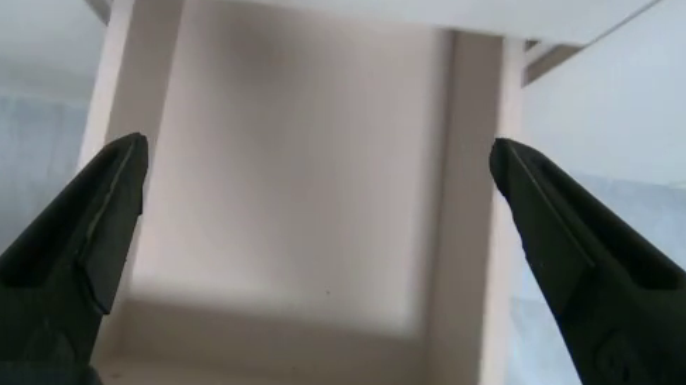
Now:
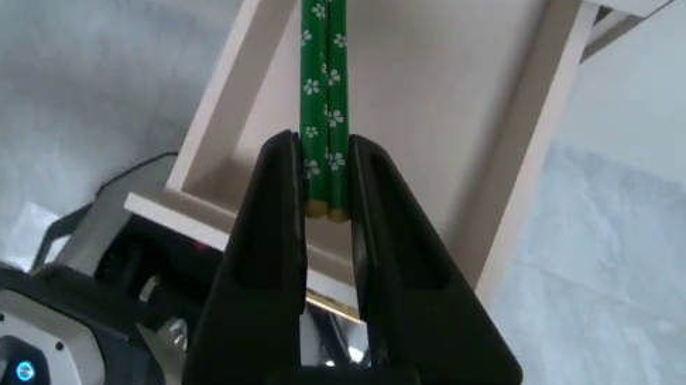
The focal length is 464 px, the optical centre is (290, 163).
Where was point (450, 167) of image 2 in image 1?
[395, 238]
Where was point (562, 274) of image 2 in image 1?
[526, 298]
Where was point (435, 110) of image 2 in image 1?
[361, 176]
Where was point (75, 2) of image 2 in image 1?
out of view
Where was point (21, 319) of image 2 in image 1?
out of view
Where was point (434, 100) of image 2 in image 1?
[357, 165]
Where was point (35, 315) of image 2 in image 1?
out of view
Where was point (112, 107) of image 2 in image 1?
out of view
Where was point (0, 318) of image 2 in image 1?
out of view
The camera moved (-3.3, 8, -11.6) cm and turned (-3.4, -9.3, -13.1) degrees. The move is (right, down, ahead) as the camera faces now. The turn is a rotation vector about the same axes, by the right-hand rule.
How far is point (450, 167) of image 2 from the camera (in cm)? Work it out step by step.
In image 1: (395, 238)
Lens distortion: small
Corrected for the turn = (395, 238) rotated by (3.4, 9.3, 13.1) degrees = (458, 245)
Shift in y = 245 - 167 = 78 px
Pixels from centre = 245 - 163 = 82 px
Depth = (focal length * move down - pixels from centre * move ahead) / shift = (464 * 8 - 82 * (-11.6)) / 78 = (3712 - (-951.2)) / 78 = 4663.2 / 78 = 59.8 cm
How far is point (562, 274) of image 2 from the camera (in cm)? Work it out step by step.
In image 1: (526, 298)
Lens distortion: small
Corrected for the turn = (526, 298) rotated by (3.4, 9.3, 13.1) degrees = (585, 343)
Shift in y = 343 - 274 = 69 px
Pixels from centre = 343 - 163 = 180 px
Depth = (focal length * move down - pixels from centre * move ahead) / shift = (464 * 8 - 180 * (-11.6)) / 69 = (3712 - (-2088)) / 69 = 5800 / 69 = 84.1 cm
